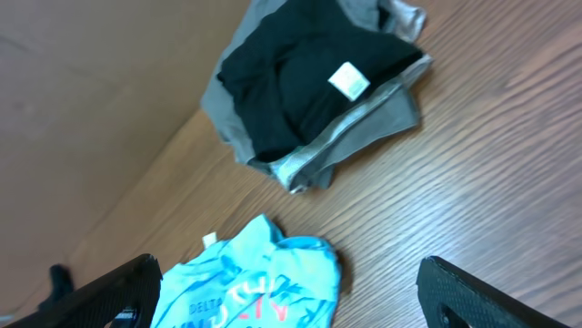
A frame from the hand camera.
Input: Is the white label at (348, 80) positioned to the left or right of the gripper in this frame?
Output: right
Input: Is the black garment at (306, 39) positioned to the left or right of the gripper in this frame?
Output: right
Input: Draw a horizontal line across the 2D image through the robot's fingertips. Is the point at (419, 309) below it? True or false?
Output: true
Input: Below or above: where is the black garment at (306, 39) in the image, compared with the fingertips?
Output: above
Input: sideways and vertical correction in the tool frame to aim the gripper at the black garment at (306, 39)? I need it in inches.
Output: right: 0.8 inches, up: 2.3 inches
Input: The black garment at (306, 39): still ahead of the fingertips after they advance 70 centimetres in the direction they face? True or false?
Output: false
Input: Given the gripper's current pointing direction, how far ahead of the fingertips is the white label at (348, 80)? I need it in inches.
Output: 9.9 inches
